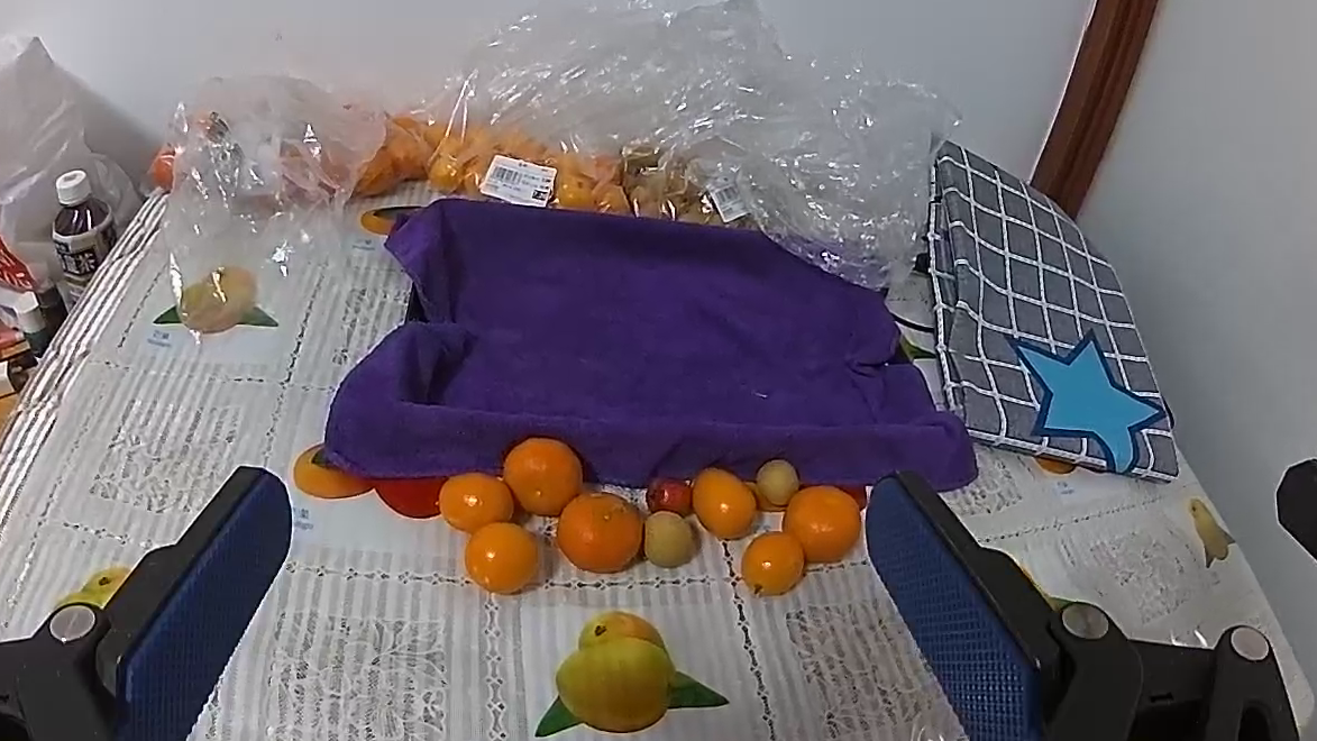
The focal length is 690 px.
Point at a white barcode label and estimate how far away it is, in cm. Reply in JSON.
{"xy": [520, 183], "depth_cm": 56.2}
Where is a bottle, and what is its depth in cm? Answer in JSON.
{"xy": [83, 229], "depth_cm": 46.3}
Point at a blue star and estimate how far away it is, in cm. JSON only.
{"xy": [1081, 401], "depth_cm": 43.7}
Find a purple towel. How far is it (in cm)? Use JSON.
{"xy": [650, 346], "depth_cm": 45.8}
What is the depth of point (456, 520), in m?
0.318
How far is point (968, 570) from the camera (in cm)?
7.7
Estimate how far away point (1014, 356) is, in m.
0.477
